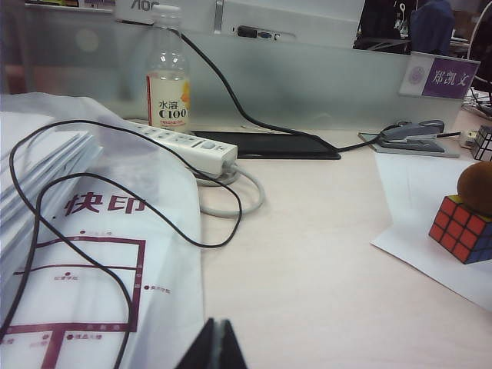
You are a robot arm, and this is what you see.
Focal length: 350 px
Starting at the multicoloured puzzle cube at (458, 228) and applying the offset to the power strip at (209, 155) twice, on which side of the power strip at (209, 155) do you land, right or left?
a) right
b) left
b
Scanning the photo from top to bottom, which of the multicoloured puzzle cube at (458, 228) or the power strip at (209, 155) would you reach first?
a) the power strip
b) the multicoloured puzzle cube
a
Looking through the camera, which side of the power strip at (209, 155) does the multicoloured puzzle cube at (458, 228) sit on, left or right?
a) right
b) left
a
